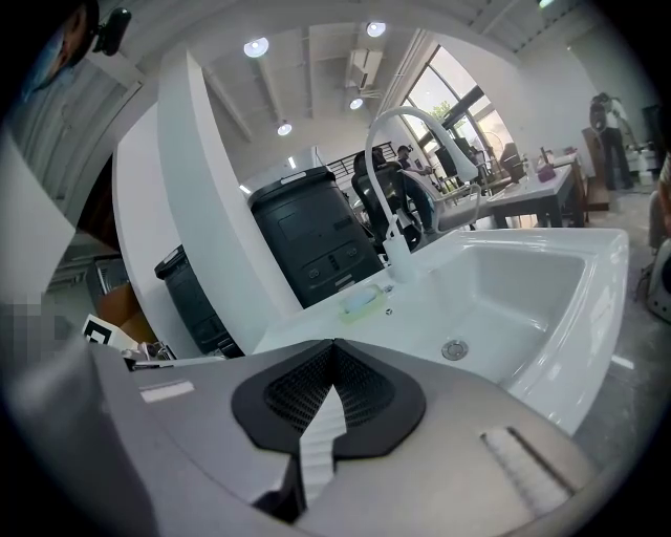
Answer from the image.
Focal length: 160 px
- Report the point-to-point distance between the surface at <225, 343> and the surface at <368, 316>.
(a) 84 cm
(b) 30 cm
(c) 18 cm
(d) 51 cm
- a
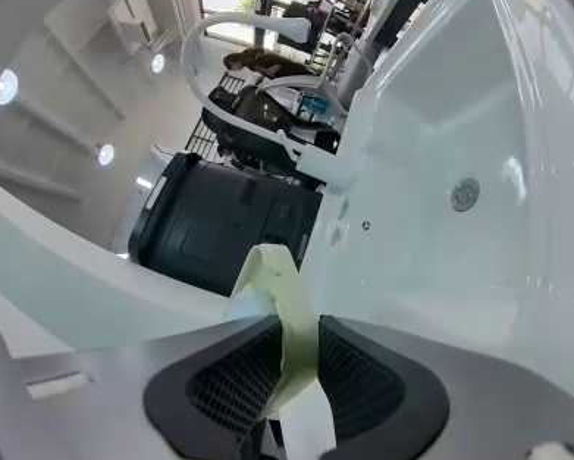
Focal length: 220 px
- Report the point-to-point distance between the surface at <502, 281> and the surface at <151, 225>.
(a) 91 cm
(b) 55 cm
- a
